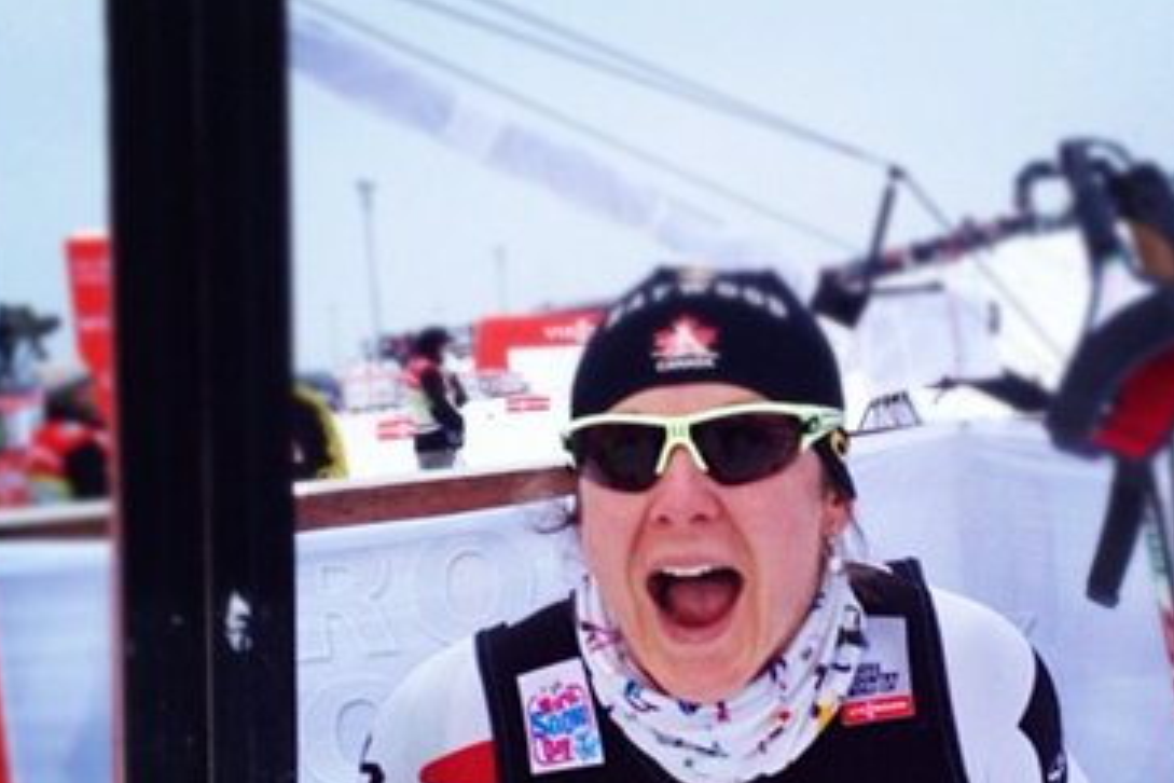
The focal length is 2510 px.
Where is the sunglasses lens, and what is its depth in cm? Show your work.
Location: (748, 444)
Edges: (703, 454), (800, 435)
Span in pixels = sqrt((800 - 703)^2 + (454 - 435)^2) = 99 px
True span: about 6.9 cm
Depth = focal length * true span / span in pixels = 2510 * 6.9 / 99 = 174.9 cm
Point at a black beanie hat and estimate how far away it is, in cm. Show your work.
Location: (713, 347)
Edges: (596, 331), (839, 367)
Span in pixels = sqrt((839 - 596)^2 + (367 - 331)^2) = 246 px
True span: about 16.7 cm
Depth = focal length * true span / span in pixels = 2510 * 16.7 / 246 = 170.4 cm
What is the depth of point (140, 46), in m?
1.618
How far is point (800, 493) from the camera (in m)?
1.771
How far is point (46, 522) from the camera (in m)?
1.670
